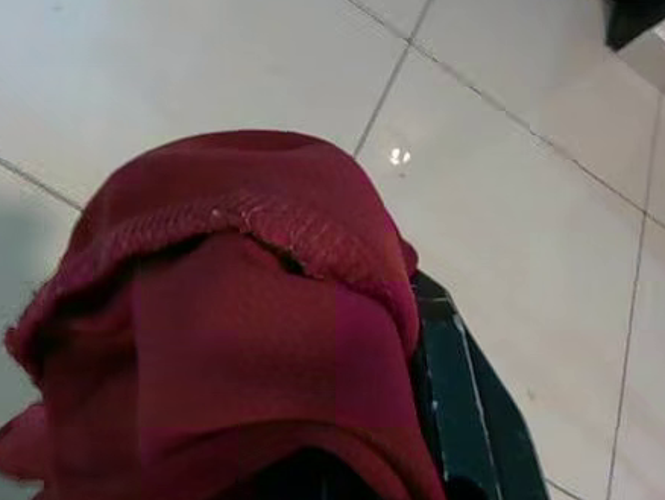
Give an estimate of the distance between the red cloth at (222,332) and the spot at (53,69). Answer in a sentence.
The distance is about 90.1 centimetres.
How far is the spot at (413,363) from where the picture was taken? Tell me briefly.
Maybe 7.7 centimetres.
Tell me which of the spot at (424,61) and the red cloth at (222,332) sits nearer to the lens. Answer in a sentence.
It looks like the red cloth at (222,332) is nearer.
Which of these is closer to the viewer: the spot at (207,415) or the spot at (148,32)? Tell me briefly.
the spot at (207,415)
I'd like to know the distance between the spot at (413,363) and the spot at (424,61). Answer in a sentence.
The distance is about 109.3 centimetres.
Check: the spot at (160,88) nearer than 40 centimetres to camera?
No
